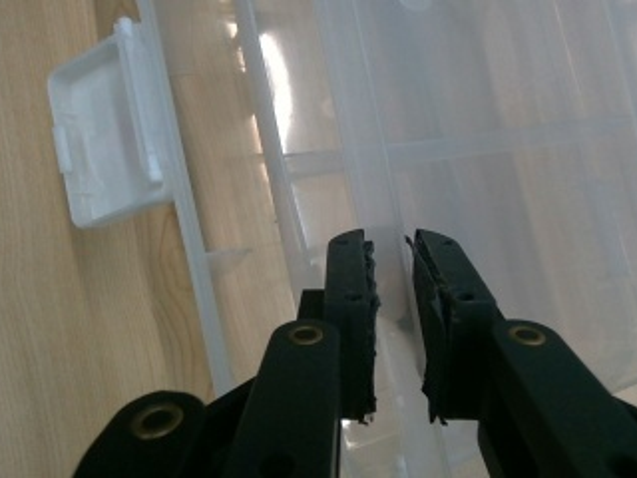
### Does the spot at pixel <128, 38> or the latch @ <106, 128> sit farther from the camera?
the latch @ <106, 128>

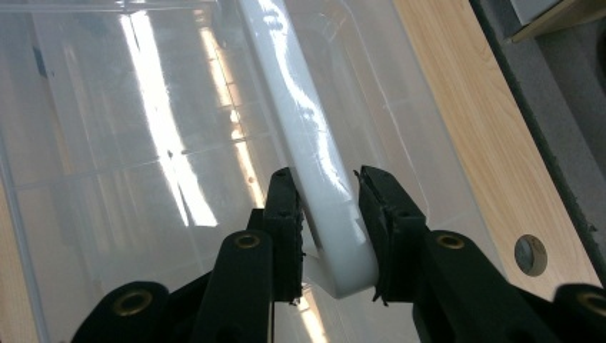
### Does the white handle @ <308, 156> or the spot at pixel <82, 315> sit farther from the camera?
the spot at pixel <82, 315>

